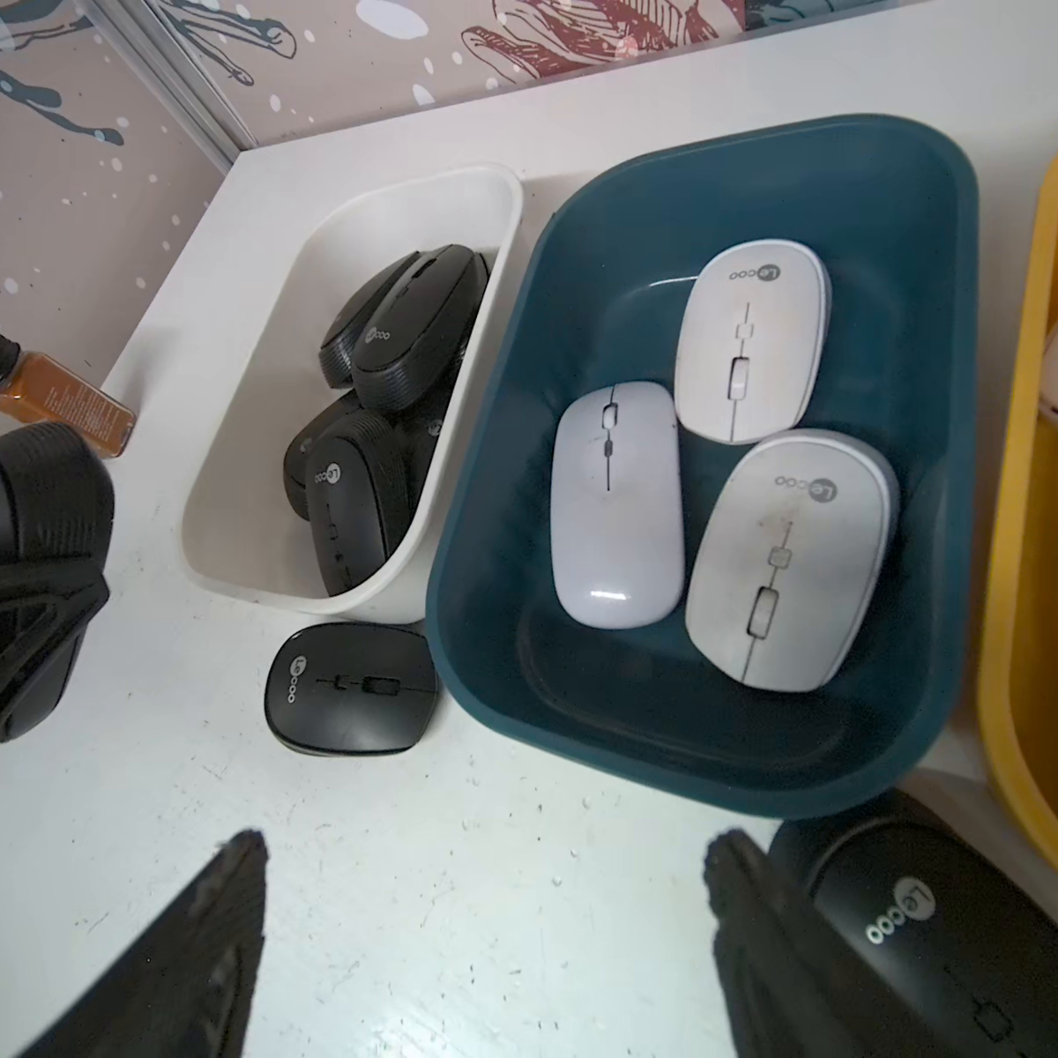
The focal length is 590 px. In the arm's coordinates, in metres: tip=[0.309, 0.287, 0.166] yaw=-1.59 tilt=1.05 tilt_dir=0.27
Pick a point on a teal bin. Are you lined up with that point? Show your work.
Teal bin: at (946, 275)
Going straight down, the gripper lands at: (676, 875)
Error right in the picture ≈ 0.124 m
Error up in the picture ≈ 0.164 m
Picture right, in the arm's axes = (cos(yaw), sin(yaw)) = (cos(-1.59), sin(-1.59)) = (-0.019, -1.000)
Picture up, in the arm's axes = (-sin(yaw), cos(yaw)) = (1.000, -0.019)
Move = error right × picture right + error up × picture up = 0.124 × (-0.019, -1.000) + 0.164 × (1.000, -0.019) = (0.162, -0.127) m
Target = tip + move = (0.309, 0.287) + (0.162, -0.127) = (0.471, 0.160) m
Length of the move = √(0.162² + (-0.127)²) = 0.206 m
Lined up (within 0.02 m)? 0.206 ≥ 0.02, so no
